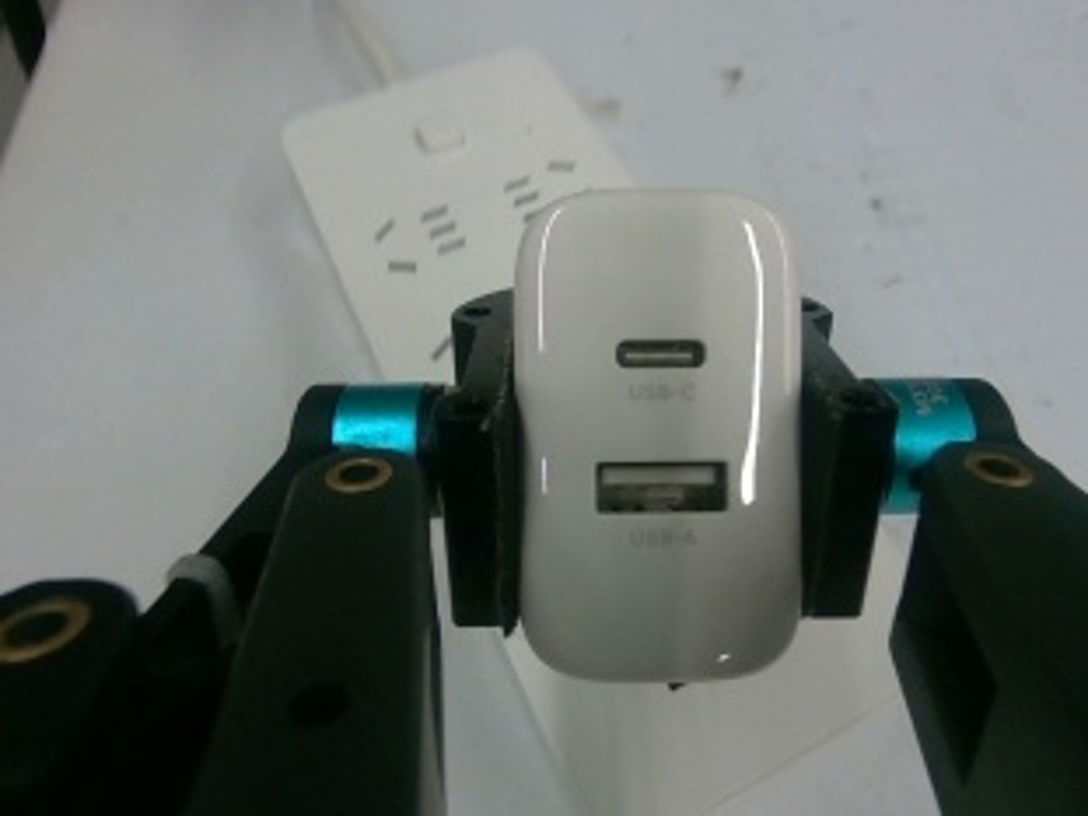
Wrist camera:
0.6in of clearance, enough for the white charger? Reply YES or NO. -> NO
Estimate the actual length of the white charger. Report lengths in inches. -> 2.4in
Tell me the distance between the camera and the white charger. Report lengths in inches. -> 3.7in
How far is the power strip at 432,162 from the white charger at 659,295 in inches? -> 5.7in
